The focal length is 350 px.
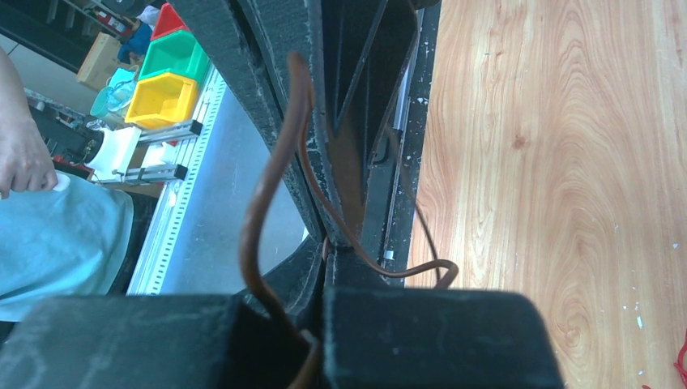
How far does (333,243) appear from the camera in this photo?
0.375 feet

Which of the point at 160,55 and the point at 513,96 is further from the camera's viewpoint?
the point at 160,55

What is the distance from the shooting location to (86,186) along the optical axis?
36.42 inches

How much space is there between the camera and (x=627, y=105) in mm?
341

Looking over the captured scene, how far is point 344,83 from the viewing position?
0.10m

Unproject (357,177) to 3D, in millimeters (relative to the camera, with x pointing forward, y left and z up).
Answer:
(112, -6, 5)

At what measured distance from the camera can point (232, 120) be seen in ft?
2.41

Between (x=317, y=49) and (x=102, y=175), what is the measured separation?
1064 millimetres

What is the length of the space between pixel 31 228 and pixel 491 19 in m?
1.02

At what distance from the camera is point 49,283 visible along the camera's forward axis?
32.31 inches

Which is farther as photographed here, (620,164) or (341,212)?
(620,164)

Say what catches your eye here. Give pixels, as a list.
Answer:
- brown cable (278,158)

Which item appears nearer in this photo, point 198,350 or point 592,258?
point 198,350

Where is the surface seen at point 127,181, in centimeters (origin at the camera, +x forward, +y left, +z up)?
(87.7, 53.9, 2.7)

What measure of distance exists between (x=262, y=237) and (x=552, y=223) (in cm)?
40.1

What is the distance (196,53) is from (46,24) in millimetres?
3901

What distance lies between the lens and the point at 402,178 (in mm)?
461

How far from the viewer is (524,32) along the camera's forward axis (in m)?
0.43
